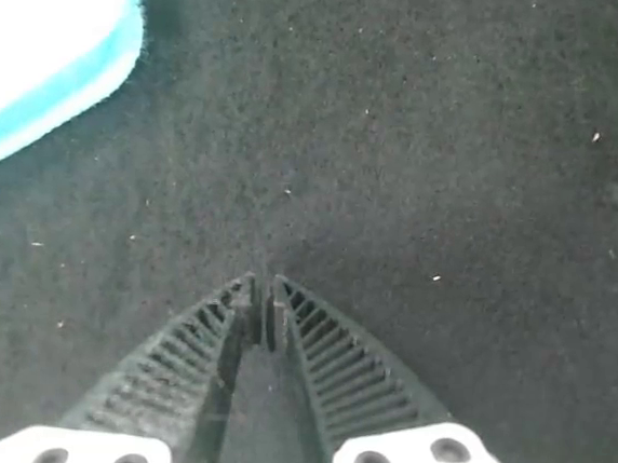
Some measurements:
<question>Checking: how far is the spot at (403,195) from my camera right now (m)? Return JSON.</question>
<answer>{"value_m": 0.14}</answer>
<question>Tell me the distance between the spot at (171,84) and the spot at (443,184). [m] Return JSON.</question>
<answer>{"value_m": 0.08}</answer>
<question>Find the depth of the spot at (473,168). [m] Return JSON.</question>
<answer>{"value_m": 0.14}</answer>
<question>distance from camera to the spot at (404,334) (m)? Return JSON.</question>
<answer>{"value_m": 0.14}</answer>
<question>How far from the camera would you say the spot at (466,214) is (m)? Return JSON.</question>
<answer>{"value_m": 0.14}</answer>
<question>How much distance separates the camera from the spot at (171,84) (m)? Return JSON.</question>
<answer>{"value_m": 0.14}</answer>
